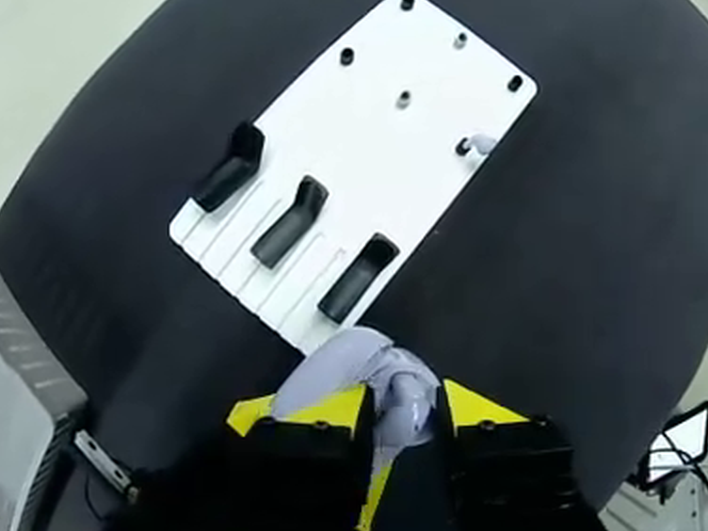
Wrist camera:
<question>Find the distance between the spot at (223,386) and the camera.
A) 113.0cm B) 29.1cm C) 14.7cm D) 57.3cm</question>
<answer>B)</answer>
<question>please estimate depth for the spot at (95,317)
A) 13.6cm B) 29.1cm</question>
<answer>B)</answer>
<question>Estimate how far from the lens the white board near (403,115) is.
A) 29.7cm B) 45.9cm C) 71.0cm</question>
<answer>A)</answer>
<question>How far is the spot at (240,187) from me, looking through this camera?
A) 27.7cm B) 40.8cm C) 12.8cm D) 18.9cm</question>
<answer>A)</answer>
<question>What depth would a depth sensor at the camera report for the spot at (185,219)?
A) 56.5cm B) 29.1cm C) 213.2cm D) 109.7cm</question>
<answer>B)</answer>
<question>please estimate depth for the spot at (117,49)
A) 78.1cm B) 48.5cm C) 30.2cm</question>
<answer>C)</answer>
